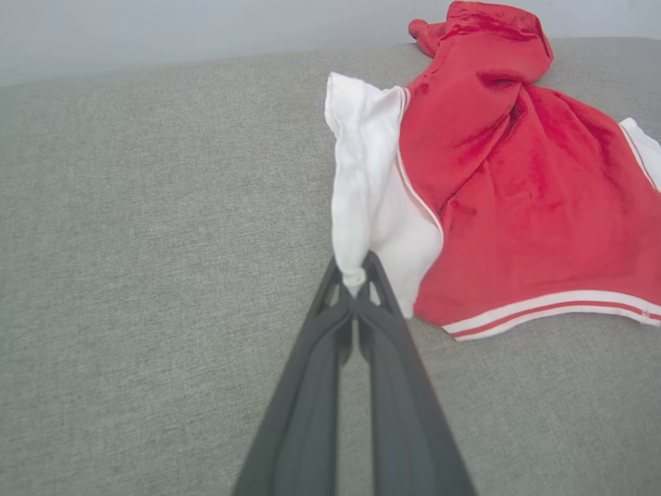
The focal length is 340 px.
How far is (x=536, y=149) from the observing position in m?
0.261

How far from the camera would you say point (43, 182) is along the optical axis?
10.06 inches

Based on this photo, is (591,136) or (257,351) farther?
(591,136)

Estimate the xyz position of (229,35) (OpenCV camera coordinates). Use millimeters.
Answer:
(-143, -301, 480)

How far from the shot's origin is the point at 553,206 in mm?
243

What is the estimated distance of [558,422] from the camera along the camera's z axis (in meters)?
0.185

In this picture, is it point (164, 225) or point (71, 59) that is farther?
point (71, 59)

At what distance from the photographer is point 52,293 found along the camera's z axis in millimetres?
214

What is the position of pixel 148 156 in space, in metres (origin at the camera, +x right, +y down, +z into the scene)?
(-0.137, -0.070, 0.268)

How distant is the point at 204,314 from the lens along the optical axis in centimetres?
20.8

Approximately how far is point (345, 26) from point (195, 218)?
427mm

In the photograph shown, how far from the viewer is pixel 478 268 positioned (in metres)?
0.206

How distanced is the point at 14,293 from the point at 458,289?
0.872 ft

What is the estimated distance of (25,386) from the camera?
0.191 metres

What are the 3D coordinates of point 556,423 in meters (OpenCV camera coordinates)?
(0.134, 0.105, 0.185)

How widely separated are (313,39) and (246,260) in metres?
0.434

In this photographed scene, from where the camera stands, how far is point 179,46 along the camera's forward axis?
48.1 cm

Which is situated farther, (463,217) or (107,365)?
(463,217)

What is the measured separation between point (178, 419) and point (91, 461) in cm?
4.4

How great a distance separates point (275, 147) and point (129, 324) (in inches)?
6.18

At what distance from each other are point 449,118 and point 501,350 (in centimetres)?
17.5

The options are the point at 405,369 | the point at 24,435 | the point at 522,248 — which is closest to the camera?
the point at 405,369

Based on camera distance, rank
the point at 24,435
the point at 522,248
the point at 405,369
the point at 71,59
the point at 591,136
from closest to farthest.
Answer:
the point at 405,369 → the point at 24,435 → the point at 522,248 → the point at 591,136 → the point at 71,59
